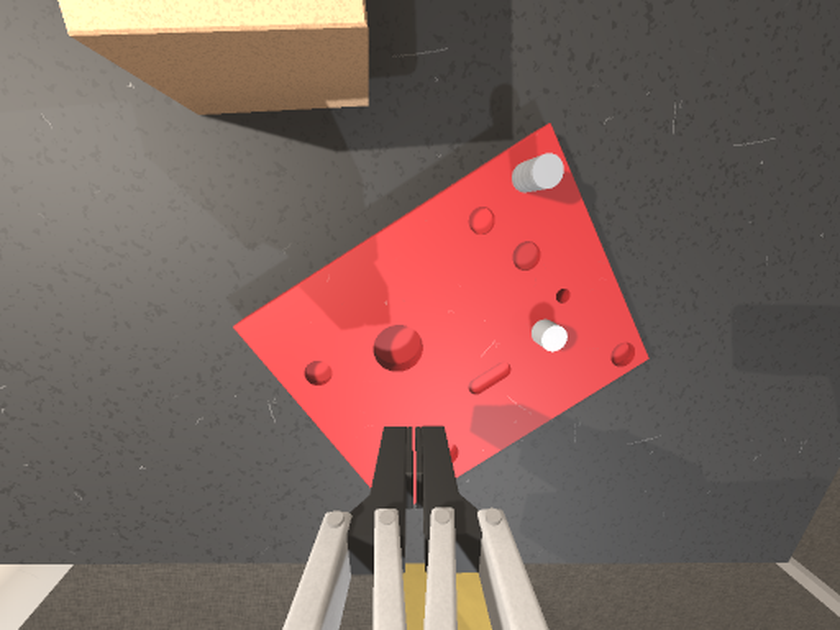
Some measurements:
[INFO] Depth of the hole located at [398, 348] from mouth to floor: 1.2 centimeters
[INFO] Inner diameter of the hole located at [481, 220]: 1.4 centimeters
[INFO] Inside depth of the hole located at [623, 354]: 0.6 centimeters
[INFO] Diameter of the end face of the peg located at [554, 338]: 1.5 centimeters
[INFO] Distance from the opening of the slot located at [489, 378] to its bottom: 0.3 centimeters
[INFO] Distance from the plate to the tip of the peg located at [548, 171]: 2.3 centimeters
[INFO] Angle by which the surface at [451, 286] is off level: 0 degrees
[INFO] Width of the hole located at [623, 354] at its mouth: 1.6 centimeters
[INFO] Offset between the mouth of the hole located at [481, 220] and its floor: 0.3 centimeters
